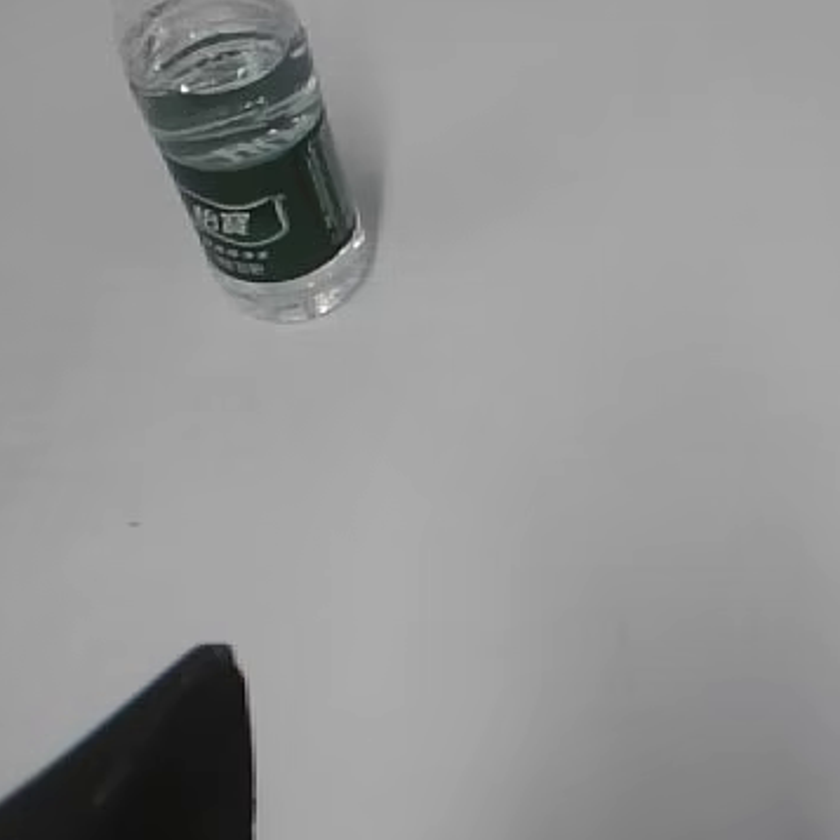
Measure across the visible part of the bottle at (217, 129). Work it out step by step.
Real size ≈ 5.5 cm
Edges: (158, 148), (320, 99)
Apparent size = √((320 - 158)² + (148 - 99)²) = 169 px
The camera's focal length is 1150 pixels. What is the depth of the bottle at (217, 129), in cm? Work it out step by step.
Depth = focal length × real size / apparent size = 1150 × 5.5 / 169 = 37.4 cm
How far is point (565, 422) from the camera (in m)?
0.408
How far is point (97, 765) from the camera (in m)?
0.092
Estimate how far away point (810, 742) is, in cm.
33.6
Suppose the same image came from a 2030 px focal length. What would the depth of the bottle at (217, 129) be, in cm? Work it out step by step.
Depth = focal length × real size / apparent size = 2030 × 5.5 / 169 = 66.1 cm
